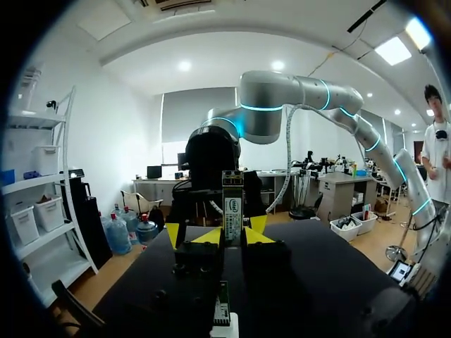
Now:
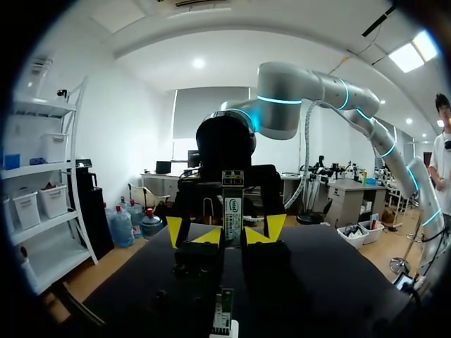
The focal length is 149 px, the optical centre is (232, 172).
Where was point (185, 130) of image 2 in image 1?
[174, 134]
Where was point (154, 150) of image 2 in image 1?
[144, 155]
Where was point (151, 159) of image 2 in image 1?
[142, 164]
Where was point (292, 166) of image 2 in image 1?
[281, 163]
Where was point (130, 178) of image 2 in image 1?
[122, 185]
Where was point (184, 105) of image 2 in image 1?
[171, 108]
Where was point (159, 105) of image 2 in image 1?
[147, 110]
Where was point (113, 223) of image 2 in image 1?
[110, 231]
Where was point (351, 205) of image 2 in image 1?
[342, 198]
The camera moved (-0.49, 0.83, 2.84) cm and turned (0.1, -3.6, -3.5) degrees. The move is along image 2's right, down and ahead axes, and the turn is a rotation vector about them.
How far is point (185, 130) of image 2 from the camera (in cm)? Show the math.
In image 1: (174, 134)
Lens distortion: too large to triangulate
Depth ≈ 291.2 cm
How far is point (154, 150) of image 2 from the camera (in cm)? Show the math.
In image 1: (144, 155)
Lens distortion: too large to triangulate
Depth ≈ 279.8 cm
